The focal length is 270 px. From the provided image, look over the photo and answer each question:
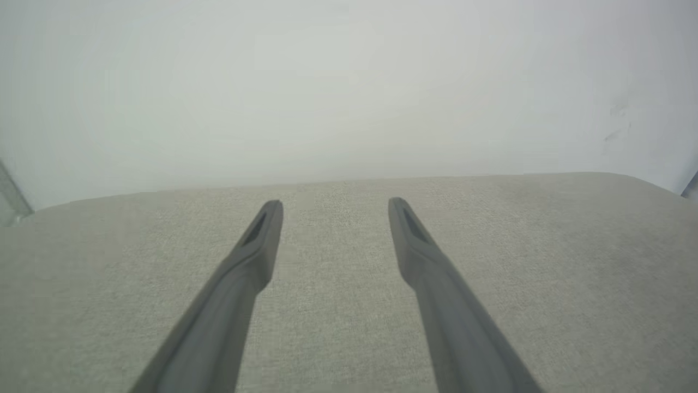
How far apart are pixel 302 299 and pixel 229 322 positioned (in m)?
0.17

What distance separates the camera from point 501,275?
25.8 centimetres

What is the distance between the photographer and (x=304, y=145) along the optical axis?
560mm

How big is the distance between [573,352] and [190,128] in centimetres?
61.6

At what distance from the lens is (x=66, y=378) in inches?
6.55

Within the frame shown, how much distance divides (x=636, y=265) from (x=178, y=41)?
69.9 cm

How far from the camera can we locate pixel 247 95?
0.50 meters

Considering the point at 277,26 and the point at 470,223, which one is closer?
the point at 470,223

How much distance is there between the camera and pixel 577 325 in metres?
0.21

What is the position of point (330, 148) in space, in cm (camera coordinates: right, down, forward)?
(-3.7, -8.2, 57.2)

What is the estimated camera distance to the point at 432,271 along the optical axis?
0.07 meters

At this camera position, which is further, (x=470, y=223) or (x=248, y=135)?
(x=248, y=135)

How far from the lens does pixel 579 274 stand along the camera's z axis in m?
0.26

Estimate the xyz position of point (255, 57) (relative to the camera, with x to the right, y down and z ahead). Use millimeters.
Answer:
(-162, -227, 468)

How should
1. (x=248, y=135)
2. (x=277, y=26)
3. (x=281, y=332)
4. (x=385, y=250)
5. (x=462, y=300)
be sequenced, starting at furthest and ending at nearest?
(x=248, y=135) → (x=277, y=26) → (x=385, y=250) → (x=281, y=332) → (x=462, y=300)

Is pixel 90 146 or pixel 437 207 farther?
pixel 90 146

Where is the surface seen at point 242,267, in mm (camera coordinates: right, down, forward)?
(-30, 23, 77)

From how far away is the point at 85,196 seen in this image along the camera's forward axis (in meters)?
0.54

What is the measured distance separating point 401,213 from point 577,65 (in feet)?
2.42

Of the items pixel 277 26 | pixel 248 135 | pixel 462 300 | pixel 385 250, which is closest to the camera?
pixel 462 300

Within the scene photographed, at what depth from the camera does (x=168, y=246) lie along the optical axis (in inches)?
11.13

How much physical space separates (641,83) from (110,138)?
1.19 m

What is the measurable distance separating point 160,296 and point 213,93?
1.247 feet
